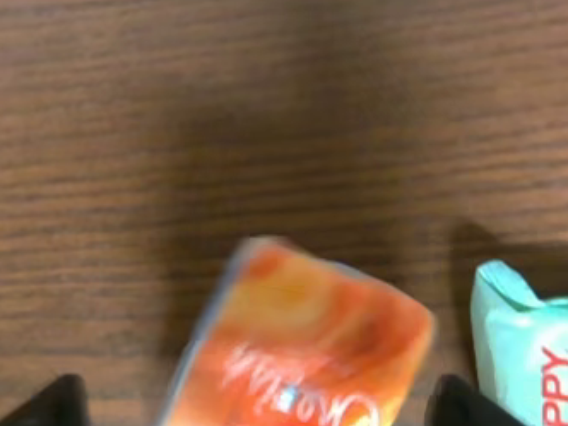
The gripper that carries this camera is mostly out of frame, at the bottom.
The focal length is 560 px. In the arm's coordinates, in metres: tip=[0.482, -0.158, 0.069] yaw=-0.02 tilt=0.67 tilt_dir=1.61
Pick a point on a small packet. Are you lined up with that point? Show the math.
Small packet: at (305, 355)
Spot straight below the gripper: (256, 387)
Gap right in the image ≈ 0.012 m
Gap up in the image ≈ 0.007 m
Image right, in the arm's axes = (cos(yaw), sin(yaw)) = (cos(-0.02), sin(-0.02)) = (1.000, -0.020)
Image up, in the arm's axes = (-sin(yaw), cos(yaw)) = (0.020, 1.000)
Move = gap right * image right + gap up * image up = 0.012 * (1.000, -0.020) + 0.007 * (0.020, 1.000) = (0.012, 0.007) m
New position = tip + move = (0.482, -0.158) + (0.012, 0.007) = (0.494, -0.151) m
Distance to move = sqrt(0.012^2 + 0.007^2) = 0.014 m
Lined up (within 0.02 m)? 0.014 < 0.02, so yes
